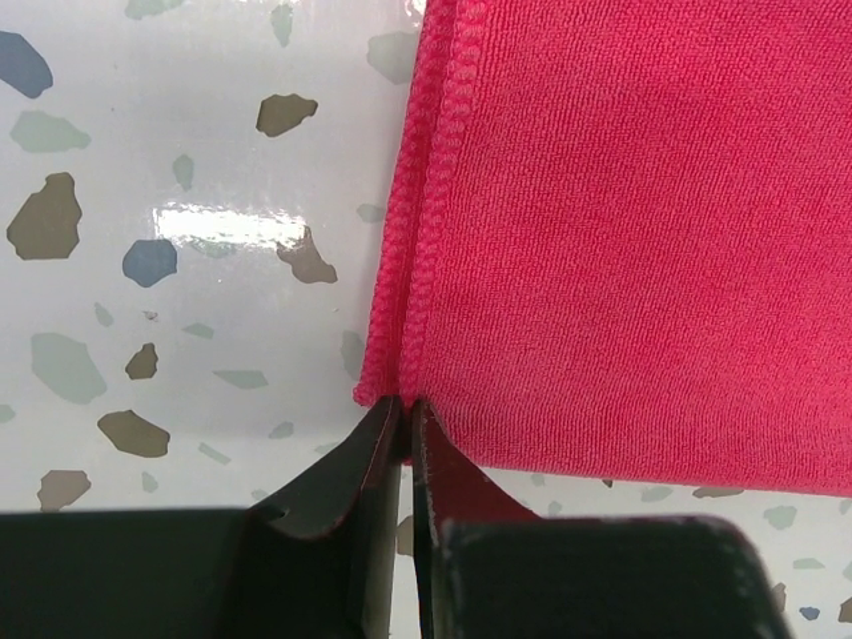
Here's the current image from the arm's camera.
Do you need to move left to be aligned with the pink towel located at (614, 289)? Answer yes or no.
no
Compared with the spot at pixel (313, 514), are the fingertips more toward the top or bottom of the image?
top
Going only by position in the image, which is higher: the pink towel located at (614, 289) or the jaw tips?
the pink towel located at (614, 289)
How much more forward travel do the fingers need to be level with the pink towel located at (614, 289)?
2.2 cm
